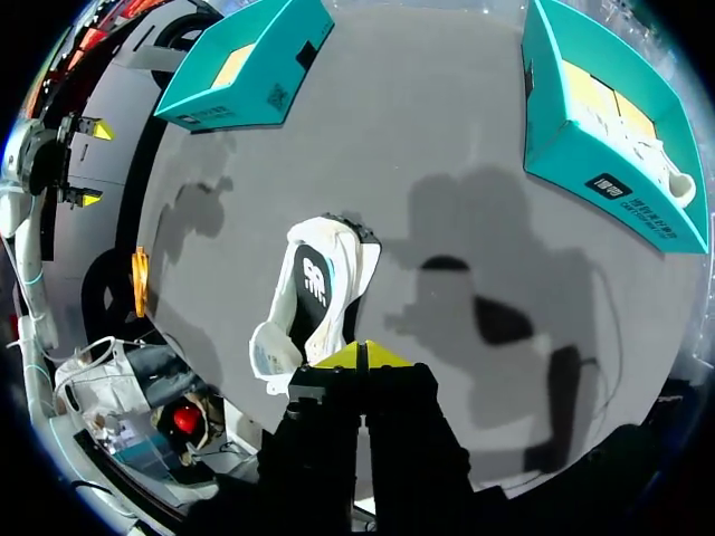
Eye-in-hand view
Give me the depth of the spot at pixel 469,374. 27.4 cm
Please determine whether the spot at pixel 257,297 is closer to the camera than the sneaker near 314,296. no
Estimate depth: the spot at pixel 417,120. 29.3 cm
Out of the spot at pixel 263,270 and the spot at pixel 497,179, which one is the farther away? the spot at pixel 263,270
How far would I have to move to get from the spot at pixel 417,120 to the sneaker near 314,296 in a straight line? 27.9 cm
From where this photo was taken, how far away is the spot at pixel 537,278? 24.7 cm
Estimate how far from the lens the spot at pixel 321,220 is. 24.1 cm
